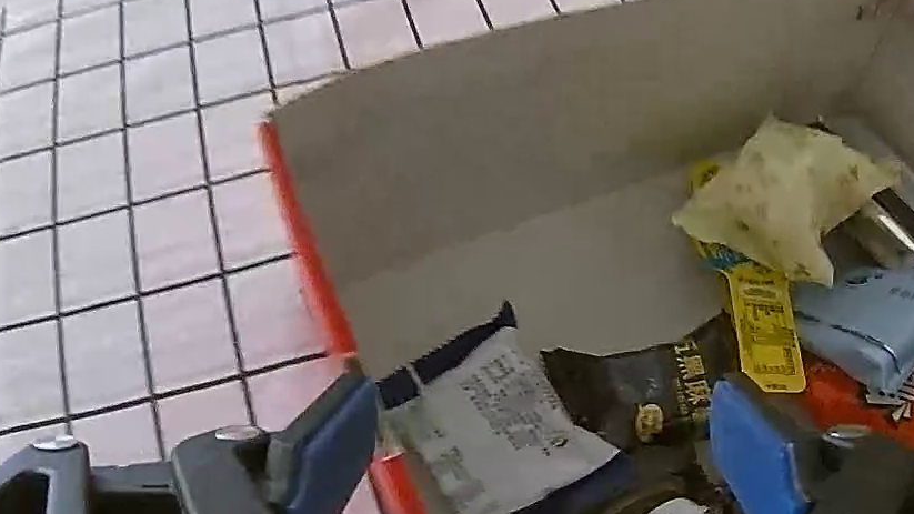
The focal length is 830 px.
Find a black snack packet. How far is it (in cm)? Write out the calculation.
Position in the image: (636, 396)
Edge pixels: (565, 408), (726, 373)
Span in the image = sqrt((726 - 565)^2 + (408 - 373)^2) = 165 px
Physical span ≈ 5.7 cm
Depth = focal length * physical span / span in the image = 830 * 5.7 / 165 = 28.7 cm
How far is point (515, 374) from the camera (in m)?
0.275
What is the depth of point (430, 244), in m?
0.322
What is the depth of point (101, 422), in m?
0.275
